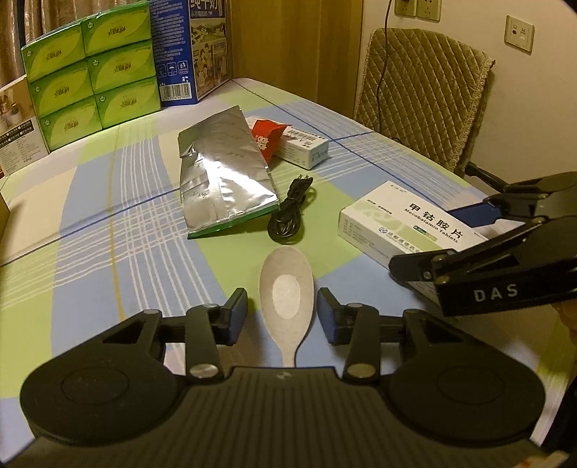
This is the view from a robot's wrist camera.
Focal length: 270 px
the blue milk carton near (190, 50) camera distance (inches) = 16.5
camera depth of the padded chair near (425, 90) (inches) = 24.6
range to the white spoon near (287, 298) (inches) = 6.2
